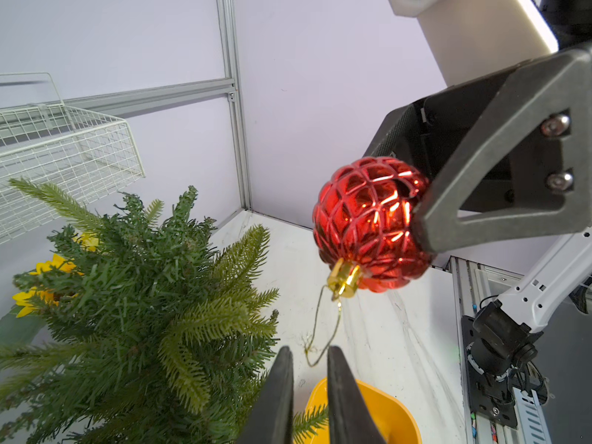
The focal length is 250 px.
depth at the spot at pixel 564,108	8.6 cm.
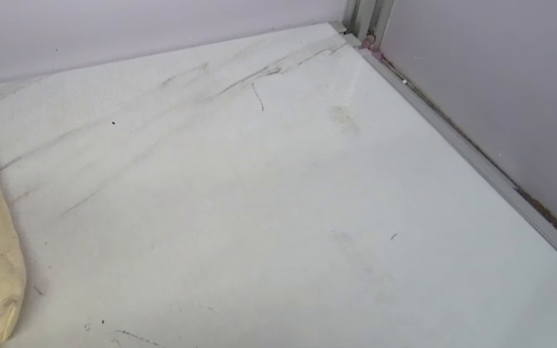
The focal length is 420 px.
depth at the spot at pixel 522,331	24.1 cm.
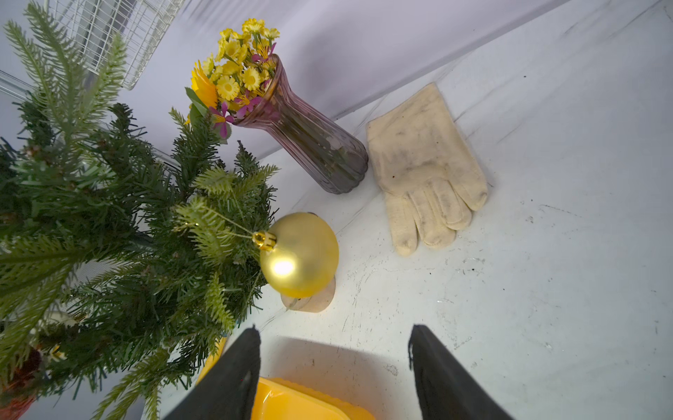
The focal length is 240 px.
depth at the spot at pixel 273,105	28.9 cm.
